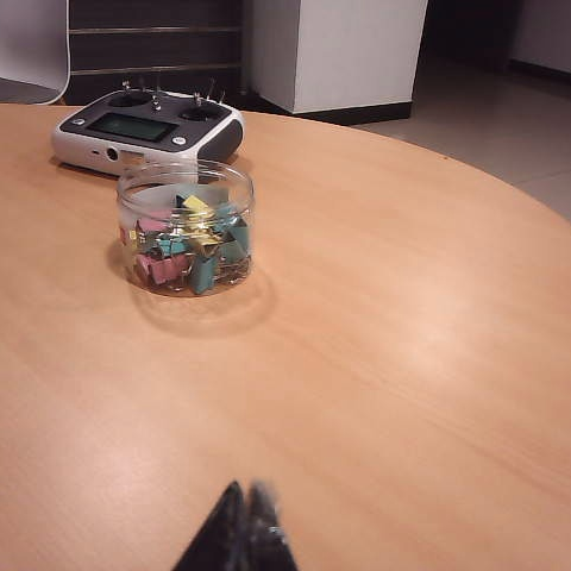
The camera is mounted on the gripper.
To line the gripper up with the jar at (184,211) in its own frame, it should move 7 cm left and 7 cm down.
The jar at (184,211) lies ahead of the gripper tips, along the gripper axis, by 27 cm.
